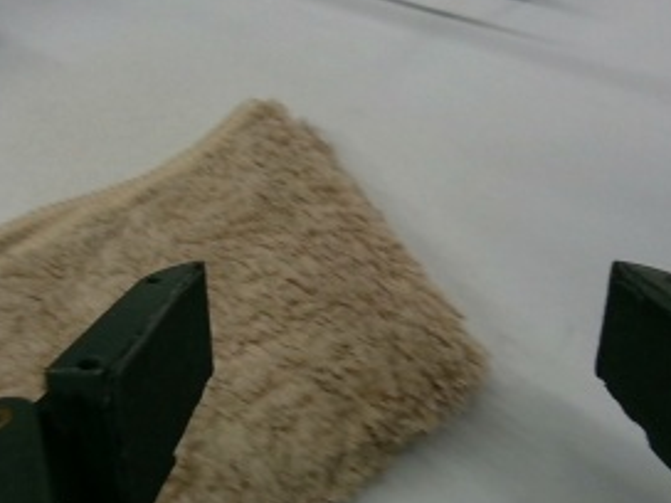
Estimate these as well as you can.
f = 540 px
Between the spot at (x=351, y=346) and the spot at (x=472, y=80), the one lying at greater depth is the spot at (x=472, y=80).
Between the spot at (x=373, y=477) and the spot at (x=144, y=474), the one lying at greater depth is the spot at (x=373, y=477).
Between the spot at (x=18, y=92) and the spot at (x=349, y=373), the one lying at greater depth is the spot at (x=18, y=92).
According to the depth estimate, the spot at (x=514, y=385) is 5.3 in from the camera.
